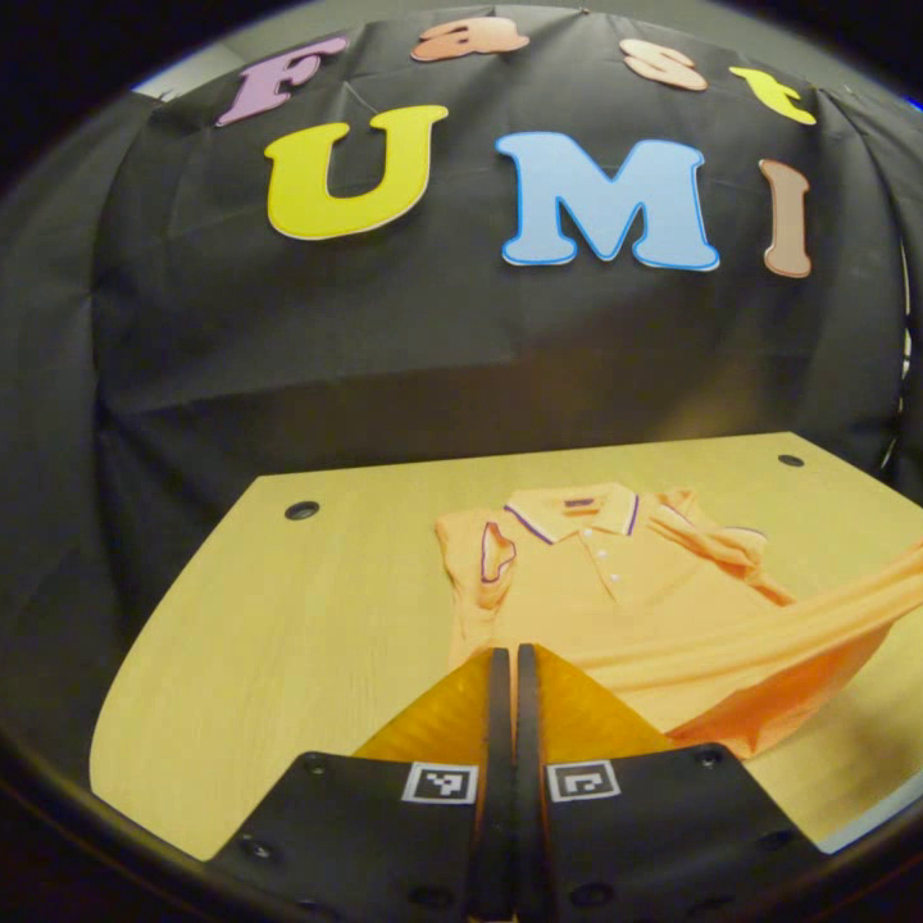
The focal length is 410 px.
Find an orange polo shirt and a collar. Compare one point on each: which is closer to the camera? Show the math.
Orange polo shirt: at (598, 572), depth ~ 42.9 cm
Collar: at (558, 510), depth ~ 54.4 cm
Comparison: 42.9 < 54.4
Closer: orange polo shirt
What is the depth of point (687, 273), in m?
0.62
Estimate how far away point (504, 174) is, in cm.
51.6
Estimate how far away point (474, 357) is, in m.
0.67
